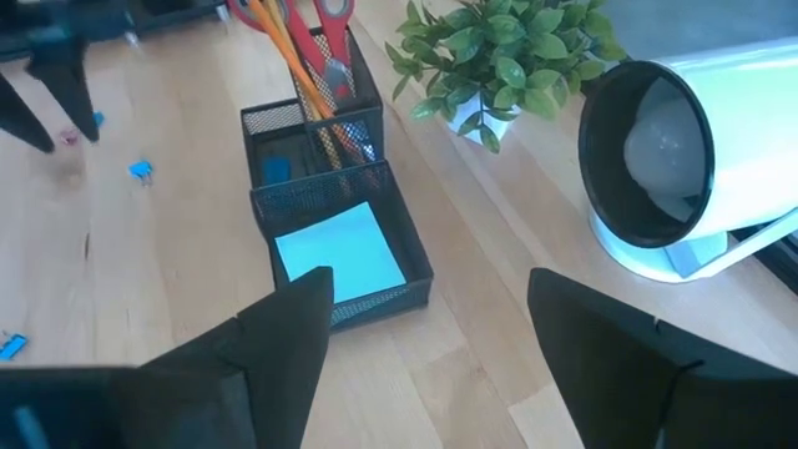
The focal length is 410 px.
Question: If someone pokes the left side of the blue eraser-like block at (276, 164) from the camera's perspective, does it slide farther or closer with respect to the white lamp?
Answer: closer

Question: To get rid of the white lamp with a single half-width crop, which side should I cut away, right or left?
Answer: right

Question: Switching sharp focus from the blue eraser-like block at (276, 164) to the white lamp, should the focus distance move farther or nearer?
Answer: nearer

